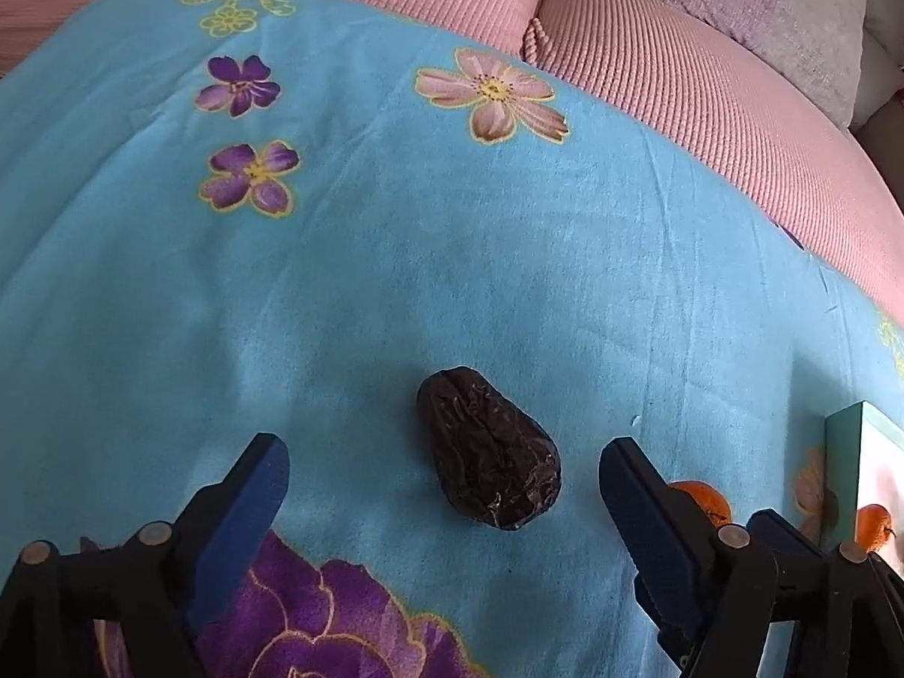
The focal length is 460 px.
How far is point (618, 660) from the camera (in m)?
0.13
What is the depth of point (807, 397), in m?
0.22
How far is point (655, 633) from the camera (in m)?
0.14
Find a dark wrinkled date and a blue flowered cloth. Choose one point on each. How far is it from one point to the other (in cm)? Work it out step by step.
Dark wrinkled date: pixel (491, 463), depth: about 12.9 cm
Blue flowered cloth: pixel (356, 248), depth: about 17.3 cm
Difference in the image plane: about 8.3 cm
Depth difference = 17.3 - 12.9 = 4.4 cm
Straight-line distance = sqrt(difference in the image plane^2 + depth difference^2) = sqrt(8.3^2 + 4.4^2) = 9.4 cm
